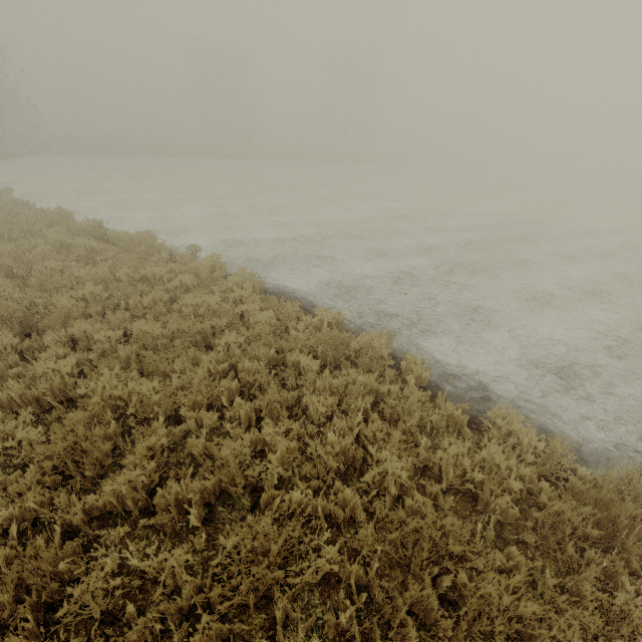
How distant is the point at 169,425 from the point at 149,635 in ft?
7.41

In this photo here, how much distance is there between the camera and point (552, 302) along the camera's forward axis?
28.6 ft

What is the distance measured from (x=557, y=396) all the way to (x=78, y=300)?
9146 mm

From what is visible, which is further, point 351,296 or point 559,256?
point 559,256

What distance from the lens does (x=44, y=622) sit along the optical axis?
263cm

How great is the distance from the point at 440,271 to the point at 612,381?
538cm

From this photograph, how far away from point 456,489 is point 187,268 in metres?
7.83

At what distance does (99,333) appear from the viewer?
575cm

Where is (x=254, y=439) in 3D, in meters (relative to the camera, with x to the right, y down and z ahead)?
(-0.85, 1.51, 4.09)

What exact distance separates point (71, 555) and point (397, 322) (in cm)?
636

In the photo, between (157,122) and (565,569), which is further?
(157,122)

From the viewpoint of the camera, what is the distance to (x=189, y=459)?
3.94 metres

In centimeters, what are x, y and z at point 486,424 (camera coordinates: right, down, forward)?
(228, 143, 443)

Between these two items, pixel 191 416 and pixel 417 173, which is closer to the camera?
pixel 191 416

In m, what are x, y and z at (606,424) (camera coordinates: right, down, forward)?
(4.43, 1.61, 4.99)

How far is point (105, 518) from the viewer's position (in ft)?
11.0

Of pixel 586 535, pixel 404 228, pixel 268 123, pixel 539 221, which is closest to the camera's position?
pixel 586 535

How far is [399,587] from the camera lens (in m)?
2.95

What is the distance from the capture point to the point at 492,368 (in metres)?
6.07

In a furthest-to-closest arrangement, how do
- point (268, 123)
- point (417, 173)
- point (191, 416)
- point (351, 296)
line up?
point (268, 123) > point (417, 173) > point (351, 296) > point (191, 416)

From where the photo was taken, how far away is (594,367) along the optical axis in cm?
626
